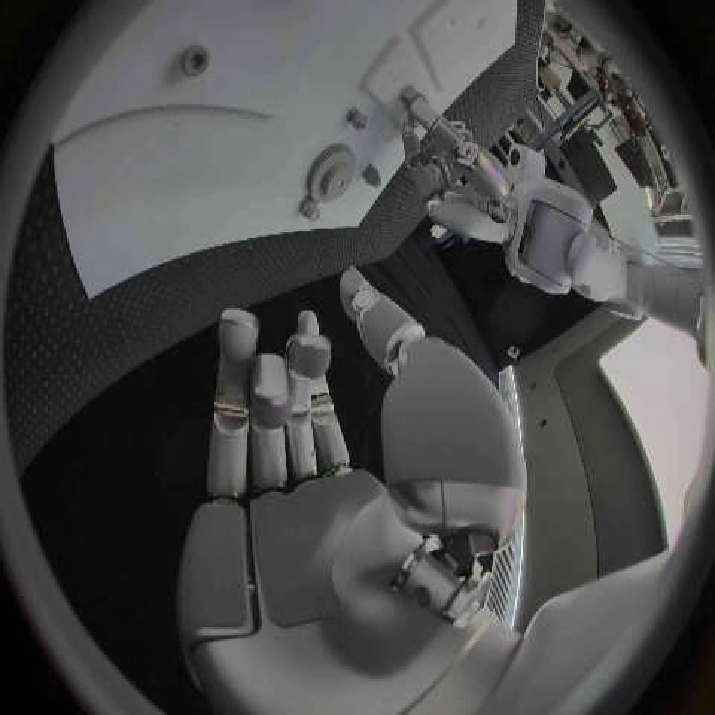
Tell me how much more distant point 264,255 is than point 321,133. Answer in a sentence.
How much farther point 264,255 is than point 321,133 from the camera: 98 mm.
Report the depth value at point 396,200. Tell me briefly.
The picture puts point 396,200 at a depth of 370 mm.
Does point 295,207 lie farther from the camera than point 331,221? Answer yes or no.
No
Estimate depth: point 495,340. Tell me briefly.
Point 495,340 sits 2476 mm from the camera.
What's the camera depth reading for point 249,297? Tell me briefly.
The camera's distance to point 249,297 comes out to 283 mm.
